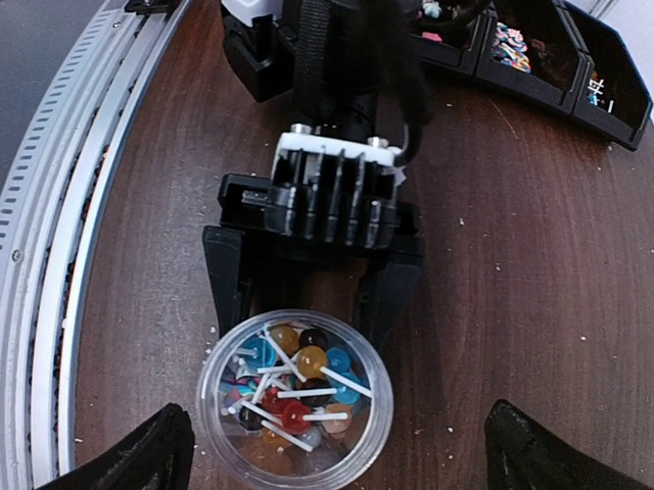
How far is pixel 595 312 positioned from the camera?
25.5cm

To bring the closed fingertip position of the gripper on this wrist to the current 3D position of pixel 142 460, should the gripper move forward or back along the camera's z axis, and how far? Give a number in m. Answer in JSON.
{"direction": "back", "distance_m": 0.027}

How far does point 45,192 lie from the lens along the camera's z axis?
0.23m

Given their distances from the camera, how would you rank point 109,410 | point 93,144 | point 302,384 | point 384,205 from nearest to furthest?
point 384,205 < point 302,384 < point 109,410 < point 93,144

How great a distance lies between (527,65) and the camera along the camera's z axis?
0.32 metres

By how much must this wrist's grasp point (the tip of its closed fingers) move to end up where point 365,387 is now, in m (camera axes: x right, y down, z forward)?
(0.012, 0.005, 0.043)

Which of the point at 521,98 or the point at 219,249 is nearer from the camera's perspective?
the point at 219,249

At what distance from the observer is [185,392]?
204 mm

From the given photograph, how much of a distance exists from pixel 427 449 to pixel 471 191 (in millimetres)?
207

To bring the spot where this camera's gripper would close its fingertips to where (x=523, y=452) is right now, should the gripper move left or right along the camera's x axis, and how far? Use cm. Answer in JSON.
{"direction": "right", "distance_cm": 4.8}

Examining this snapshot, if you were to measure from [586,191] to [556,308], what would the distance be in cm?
14.2

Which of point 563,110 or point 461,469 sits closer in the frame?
point 461,469

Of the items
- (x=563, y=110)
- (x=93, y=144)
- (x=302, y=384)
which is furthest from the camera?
(x=563, y=110)

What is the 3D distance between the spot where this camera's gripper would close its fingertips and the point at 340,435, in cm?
4.8

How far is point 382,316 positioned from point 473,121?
23.4cm

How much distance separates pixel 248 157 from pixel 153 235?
3.72 inches

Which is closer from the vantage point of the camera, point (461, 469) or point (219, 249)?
point (219, 249)

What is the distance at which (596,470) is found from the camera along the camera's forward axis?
1.87 inches

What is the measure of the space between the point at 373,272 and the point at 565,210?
0.24 metres

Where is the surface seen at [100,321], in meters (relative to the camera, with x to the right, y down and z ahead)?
(-0.168, 0.057, 0.210)

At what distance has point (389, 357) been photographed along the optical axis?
22.6 centimetres

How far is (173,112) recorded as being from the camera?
0.27 meters

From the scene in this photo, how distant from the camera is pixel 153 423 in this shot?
0.08 metres

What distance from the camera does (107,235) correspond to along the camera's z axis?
229 millimetres

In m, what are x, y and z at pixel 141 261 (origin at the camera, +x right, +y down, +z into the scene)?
(-0.139, 0.014, 0.227)

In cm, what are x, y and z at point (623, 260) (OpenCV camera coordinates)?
(31.0, 1.9, 27.7)

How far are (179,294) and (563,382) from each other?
0.31 metres
